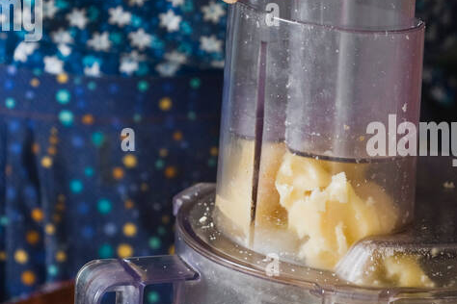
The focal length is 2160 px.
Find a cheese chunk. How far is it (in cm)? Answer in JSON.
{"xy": [330, 207], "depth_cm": 97.3}
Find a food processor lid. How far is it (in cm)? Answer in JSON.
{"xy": [437, 242], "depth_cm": 98.0}
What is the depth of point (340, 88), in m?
0.97
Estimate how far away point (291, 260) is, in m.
0.98
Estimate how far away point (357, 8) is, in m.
0.97
